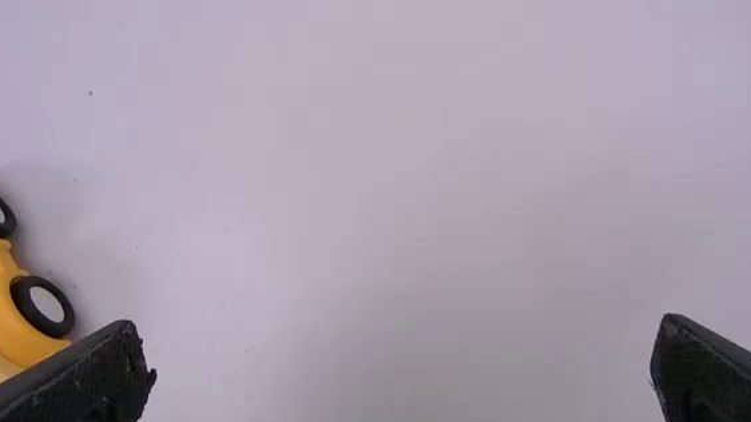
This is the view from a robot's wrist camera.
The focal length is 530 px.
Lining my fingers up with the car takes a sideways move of 13.1 centimeters to the left.
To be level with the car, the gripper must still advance 6.7 centimeters.
